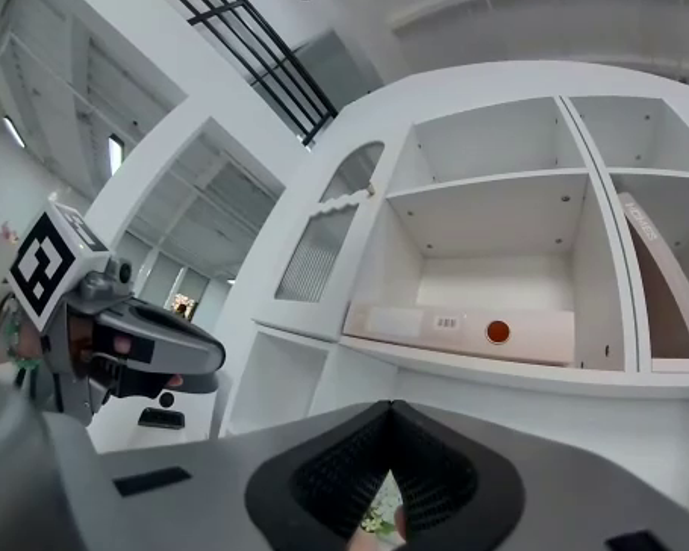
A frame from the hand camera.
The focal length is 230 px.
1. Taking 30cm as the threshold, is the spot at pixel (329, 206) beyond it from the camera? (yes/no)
Yes
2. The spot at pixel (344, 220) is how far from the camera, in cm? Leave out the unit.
50.6
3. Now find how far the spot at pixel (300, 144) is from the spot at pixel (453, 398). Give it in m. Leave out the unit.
2.037
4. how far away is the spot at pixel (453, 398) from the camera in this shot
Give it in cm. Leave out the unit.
38.6
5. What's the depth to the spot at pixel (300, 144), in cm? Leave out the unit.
181.3
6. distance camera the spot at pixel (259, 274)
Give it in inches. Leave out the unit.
48.3
